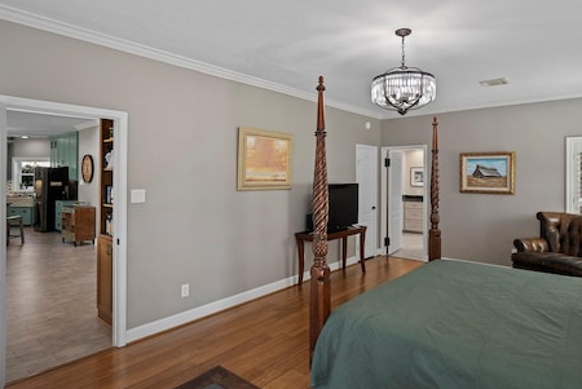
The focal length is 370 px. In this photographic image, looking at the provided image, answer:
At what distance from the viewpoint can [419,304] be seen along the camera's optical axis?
228cm

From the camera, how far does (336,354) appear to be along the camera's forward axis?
2165mm

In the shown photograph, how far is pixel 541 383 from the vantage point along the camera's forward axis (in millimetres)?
1469

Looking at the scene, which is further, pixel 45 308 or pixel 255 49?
pixel 45 308

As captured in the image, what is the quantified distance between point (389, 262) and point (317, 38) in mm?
4112

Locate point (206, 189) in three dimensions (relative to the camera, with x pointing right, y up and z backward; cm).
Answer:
(-84, 6, -383)

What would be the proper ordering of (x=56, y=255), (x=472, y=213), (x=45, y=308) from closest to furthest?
(x=45, y=308), (x=472, y=213), (x=56, y=255)

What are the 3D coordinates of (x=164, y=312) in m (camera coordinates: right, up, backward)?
(-1.14, -1.07, -3.59)

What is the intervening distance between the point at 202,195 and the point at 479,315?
107 inches

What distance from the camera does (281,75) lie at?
157 inches

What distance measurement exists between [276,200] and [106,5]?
2696mm

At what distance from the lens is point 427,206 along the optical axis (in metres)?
5.86

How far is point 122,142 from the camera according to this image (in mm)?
3190

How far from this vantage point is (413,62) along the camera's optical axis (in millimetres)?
3381

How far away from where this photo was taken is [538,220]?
180 inches

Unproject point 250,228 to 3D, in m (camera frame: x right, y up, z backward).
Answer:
(-0.45, -0.37, -4.29)

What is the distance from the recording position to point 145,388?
2707 millimetres

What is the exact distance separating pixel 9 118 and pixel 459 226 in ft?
28.3

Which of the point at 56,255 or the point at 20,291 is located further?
the point at 56,255

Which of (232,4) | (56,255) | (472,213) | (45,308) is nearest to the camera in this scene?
(232,4)

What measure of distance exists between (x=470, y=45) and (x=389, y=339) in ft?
7.98

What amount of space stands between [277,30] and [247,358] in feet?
8.46

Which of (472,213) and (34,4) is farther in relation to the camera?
(472,213)
